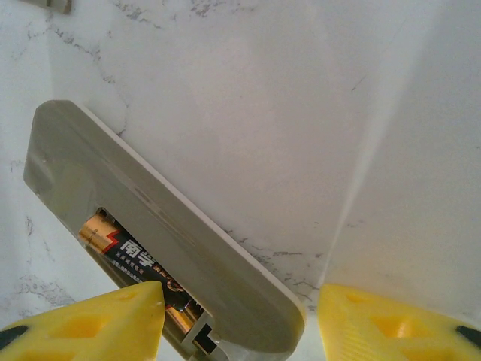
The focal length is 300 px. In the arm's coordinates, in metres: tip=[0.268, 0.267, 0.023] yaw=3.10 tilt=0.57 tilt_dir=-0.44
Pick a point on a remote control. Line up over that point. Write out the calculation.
Remote control: at (189, 248)
Where the gripper would land: (242, 297)
Error right in the picture ≈ -0.017 m
Error up in the picture ≈ 0.014 m
Picture right, in the arm's axes = (cos(yaw), sin(yaw)) = (cos(3.10), sin(3.10)) = (-0.999, 0.042)
Picture up, in the arm's axes = (-sin(yaw), cos(yaw)) = (-0.042, -0.999)
Move = error right × picture right + error up × picture up = -0.017 × (-0.999, 0.042) + 0.014 × (-0.042, -0.999) = (0.016, -0.015) m
New position = tip + move = (0.268, 0.267) + (0.016, -0.015) = (0.284, 0.252) m
Distance to move = √(0.016² + (-0.015)²) = 0.022 m
Lined up before moving (within 0.02 m)? 0.022 ≥ 0.02, so no
